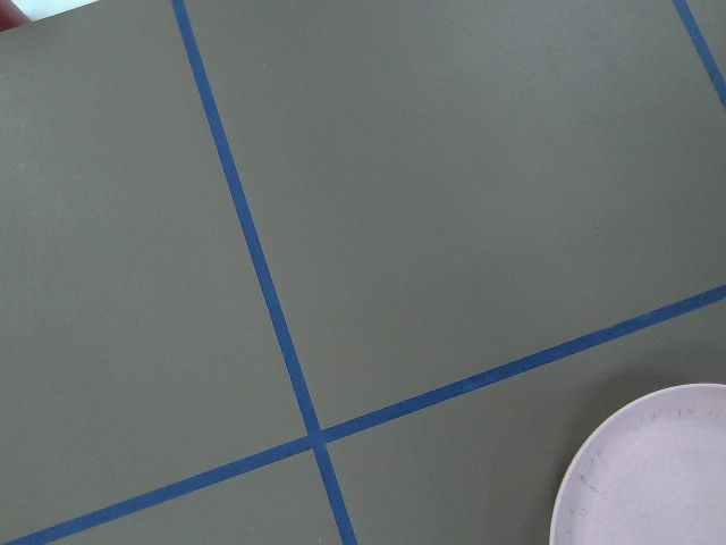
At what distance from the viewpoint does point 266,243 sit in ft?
1.337

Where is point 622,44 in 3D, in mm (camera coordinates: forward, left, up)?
(431, -212, 189)

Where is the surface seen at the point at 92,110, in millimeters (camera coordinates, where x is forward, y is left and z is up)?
(425, 219, 133)

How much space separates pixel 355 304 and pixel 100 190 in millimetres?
220

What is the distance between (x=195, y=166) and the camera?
1.368 ft

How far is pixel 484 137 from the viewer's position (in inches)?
16.50

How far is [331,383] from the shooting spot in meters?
0.391

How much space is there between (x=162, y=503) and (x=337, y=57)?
367 mm

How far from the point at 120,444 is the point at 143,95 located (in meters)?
0.272

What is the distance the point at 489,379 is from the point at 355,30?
0.300 meters

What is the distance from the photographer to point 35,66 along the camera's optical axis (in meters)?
0.431

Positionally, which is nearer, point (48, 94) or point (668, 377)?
point (668, 377)

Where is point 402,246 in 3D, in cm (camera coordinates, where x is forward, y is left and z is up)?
(40.6, -3.0, 2.2)

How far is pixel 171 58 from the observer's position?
431mm

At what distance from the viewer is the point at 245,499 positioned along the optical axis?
379mm

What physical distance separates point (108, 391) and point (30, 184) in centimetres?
17.6

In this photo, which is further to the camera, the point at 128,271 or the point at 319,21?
the point at 319,21

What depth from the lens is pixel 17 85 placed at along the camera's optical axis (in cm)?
42.9

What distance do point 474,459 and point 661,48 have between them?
0.362 m

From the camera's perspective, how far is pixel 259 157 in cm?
41.8

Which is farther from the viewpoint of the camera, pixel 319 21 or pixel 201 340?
pixel 319 21
